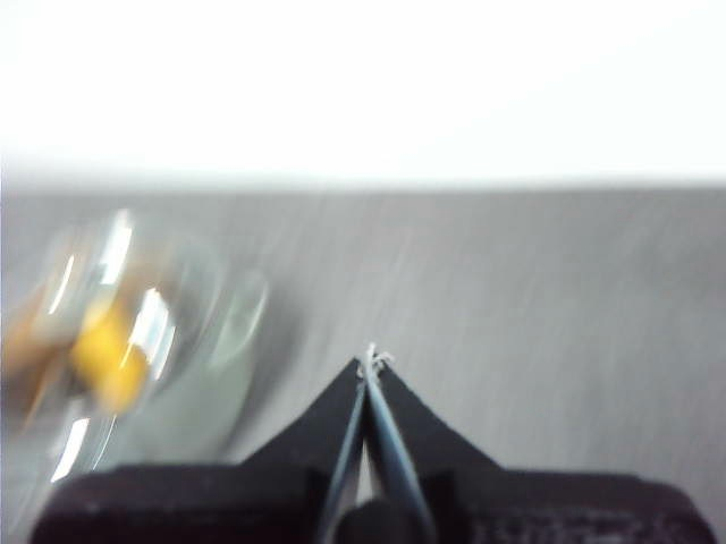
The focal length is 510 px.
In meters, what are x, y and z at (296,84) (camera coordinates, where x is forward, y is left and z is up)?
(0.757, 0.111, 0.275)

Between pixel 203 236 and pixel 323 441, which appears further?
pixel 203 236

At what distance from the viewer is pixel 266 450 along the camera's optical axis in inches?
3.31

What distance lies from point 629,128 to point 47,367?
777 millimetres

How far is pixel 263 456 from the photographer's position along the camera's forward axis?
0.083 m

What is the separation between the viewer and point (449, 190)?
0.816 m

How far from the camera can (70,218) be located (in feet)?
2.773

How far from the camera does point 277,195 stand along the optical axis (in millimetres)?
842

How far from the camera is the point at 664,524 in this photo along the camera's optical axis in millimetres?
54

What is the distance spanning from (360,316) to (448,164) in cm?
32.0

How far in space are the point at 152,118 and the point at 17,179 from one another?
33.0 centimetres

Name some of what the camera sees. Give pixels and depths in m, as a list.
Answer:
- yellow blob [107, 351]: 0.510 m

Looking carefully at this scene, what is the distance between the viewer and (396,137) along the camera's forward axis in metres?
0.794

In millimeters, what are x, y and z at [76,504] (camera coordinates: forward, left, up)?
(52, 30, -24)

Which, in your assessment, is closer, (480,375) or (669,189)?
(480,375)

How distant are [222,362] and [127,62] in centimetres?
54.4

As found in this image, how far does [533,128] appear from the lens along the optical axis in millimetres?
743

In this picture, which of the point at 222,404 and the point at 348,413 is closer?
the point at 348,413
